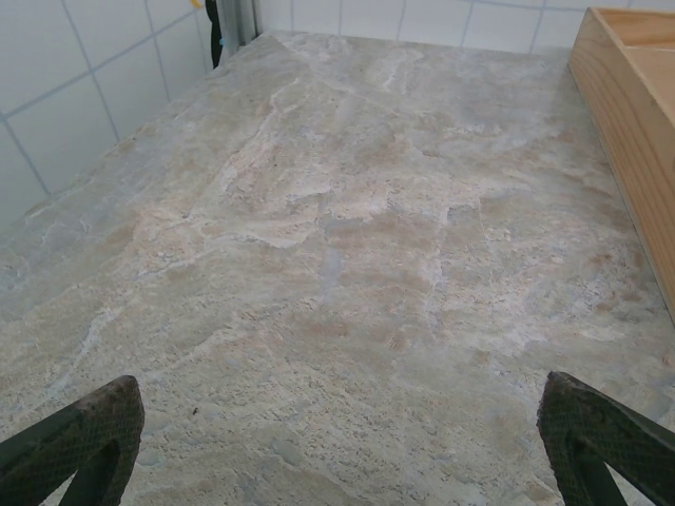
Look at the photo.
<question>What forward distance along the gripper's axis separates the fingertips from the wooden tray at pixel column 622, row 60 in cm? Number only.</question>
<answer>23.7</answer>
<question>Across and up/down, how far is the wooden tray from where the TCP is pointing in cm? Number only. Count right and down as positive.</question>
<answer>(19.1, -6.3)</answer>
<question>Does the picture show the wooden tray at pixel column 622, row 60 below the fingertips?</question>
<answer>no</answer>
